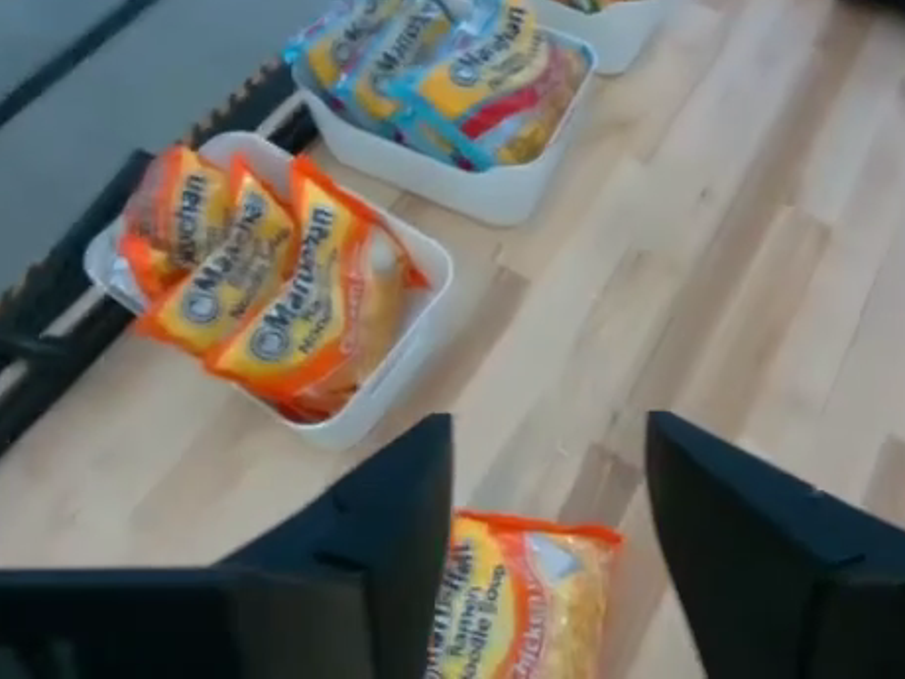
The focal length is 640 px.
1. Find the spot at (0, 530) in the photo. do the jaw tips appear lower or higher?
Higher.
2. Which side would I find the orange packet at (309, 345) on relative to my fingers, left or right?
Left.
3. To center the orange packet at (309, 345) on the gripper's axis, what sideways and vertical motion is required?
0.11 m to the left, 0.07 m down.
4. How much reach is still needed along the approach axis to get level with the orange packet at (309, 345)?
0.23 m.
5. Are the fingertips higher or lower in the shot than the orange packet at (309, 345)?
Lower.
